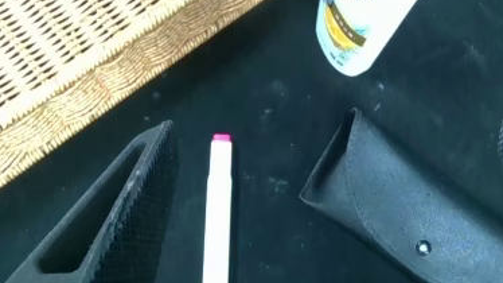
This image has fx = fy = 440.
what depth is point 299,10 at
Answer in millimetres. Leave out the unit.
329
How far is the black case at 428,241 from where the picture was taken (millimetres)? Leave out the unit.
260
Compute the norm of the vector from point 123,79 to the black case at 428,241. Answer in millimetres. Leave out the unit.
221
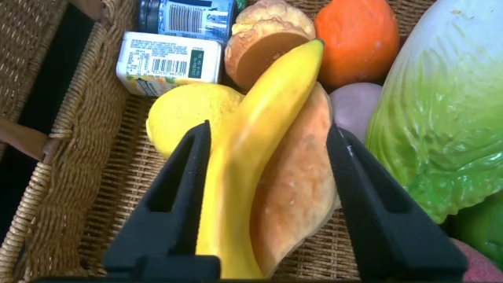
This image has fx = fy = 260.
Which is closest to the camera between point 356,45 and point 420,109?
point 420,109
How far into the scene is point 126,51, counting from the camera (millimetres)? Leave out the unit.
199
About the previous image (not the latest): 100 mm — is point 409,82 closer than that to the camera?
Nope
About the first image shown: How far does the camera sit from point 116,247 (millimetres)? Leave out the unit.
86
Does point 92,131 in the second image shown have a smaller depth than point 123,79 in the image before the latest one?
Yep
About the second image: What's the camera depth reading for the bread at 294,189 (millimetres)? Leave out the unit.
168
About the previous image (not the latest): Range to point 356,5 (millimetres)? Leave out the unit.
234
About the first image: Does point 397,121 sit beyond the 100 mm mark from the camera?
Yep
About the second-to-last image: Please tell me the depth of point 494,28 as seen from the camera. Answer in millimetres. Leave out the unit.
325
